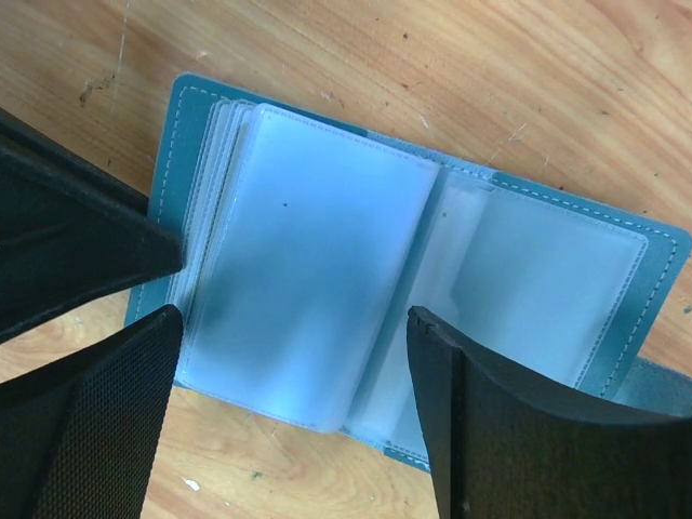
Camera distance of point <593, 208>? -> 142 millimetres
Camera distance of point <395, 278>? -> 145 millimetres
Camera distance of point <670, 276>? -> 144 millimetres
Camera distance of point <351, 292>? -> 144 millimetres
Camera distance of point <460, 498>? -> 98 millimetres
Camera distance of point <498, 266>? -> 147 millimetres
